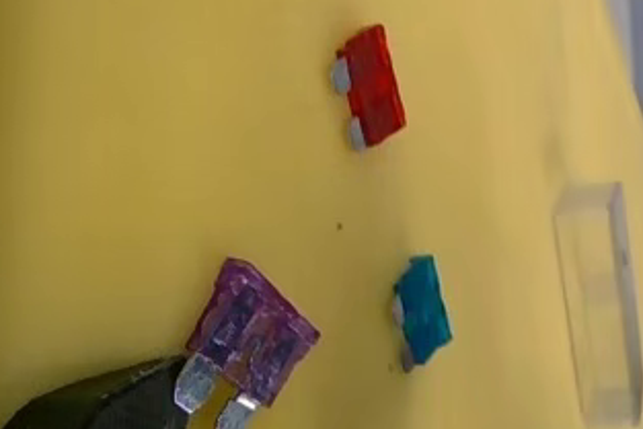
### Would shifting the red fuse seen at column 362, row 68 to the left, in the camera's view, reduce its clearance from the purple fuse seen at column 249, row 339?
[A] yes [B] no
A

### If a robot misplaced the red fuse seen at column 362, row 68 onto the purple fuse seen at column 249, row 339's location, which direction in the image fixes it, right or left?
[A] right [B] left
A

